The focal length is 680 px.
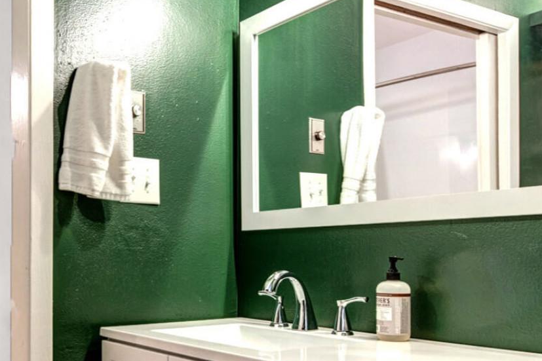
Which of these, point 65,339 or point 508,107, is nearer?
point 508,107

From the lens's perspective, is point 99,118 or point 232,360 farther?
point 99,118

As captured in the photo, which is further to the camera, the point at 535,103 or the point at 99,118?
the point at 99,118

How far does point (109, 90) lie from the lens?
5.71 ft

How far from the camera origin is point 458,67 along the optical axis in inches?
59.2

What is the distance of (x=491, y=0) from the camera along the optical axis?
1.45m

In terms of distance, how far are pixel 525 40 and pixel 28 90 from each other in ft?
3.78

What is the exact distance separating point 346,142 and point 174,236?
558 mm

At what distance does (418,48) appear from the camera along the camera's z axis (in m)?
1.60

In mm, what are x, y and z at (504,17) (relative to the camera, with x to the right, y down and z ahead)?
(465, -322, 1418)

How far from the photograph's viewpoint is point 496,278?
1.38 meters

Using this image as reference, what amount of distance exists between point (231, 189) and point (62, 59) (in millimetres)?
621

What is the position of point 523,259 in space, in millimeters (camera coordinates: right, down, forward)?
(493, 155, 1342)

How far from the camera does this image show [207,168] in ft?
6.66

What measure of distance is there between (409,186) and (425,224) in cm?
10

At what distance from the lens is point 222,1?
83.8 inches

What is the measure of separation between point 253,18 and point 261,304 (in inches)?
33.5

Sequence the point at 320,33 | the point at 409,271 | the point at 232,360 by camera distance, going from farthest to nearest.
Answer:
the point at 320,33
the point at 409,271
the point at 232,360

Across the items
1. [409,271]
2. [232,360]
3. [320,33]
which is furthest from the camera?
[320,33]

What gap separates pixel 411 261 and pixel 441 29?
52cm

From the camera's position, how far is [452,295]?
146cm

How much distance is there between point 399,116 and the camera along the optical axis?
1.63 m

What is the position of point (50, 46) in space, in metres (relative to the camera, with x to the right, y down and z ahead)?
(-0.57, -0.34, 1.75)
